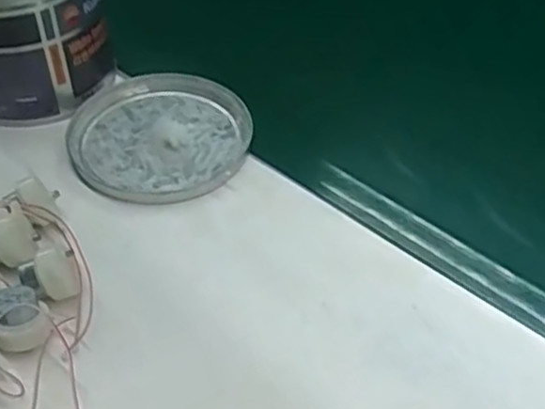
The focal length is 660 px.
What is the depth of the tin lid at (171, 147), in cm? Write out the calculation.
Endpoints: (66, 139), (252, 139)
Real size ≈ 13.7 cm
Size in the image = 252 - 66 = 186 px
Distance from the camera = focal length · real size / size in the image = 660 · 13.7 / 186 = 48.6 cm
